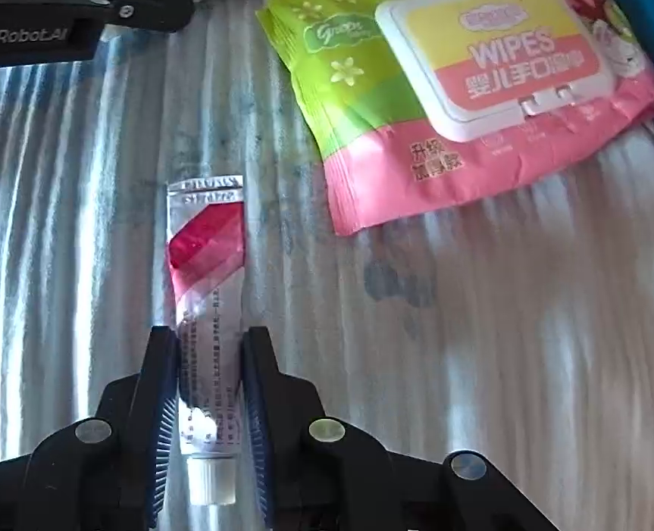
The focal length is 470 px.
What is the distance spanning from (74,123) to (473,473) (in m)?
0.170

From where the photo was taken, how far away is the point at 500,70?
15.3 centimetres

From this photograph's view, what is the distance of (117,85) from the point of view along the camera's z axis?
160 mm

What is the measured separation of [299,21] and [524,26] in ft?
0.298

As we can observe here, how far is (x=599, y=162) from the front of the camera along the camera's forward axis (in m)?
0.171

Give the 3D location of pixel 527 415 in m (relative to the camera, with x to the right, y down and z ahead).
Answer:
(0.067, 0.049, 0.138)

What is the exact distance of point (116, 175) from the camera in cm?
14.7

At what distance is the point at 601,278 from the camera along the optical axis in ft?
0.511

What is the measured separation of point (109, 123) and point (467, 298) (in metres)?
0.140

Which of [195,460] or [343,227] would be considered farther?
[343,227]

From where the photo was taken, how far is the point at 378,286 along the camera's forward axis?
14.7 cm

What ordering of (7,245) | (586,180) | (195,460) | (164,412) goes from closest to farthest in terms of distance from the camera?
1. (164,412)
2. (195,460)
3. (7,245)
4. (586,180)

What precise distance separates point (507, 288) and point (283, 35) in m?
0.120

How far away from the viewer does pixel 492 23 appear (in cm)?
15.8

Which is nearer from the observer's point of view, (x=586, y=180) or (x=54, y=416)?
(x=54, y=416)

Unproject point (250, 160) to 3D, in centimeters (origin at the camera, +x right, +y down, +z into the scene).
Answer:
(-2.6, -3.6, 15.6)

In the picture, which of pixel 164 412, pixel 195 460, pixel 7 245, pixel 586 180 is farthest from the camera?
pixel 586 180

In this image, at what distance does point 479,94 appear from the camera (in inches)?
5.93

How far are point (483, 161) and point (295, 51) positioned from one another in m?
0.076

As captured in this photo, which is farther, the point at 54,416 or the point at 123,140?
the point at 123,140

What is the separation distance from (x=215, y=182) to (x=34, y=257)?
67mm

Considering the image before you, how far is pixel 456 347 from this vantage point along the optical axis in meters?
0.143

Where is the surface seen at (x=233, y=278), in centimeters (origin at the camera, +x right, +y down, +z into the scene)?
(-2.5, 0.4, 12.7)
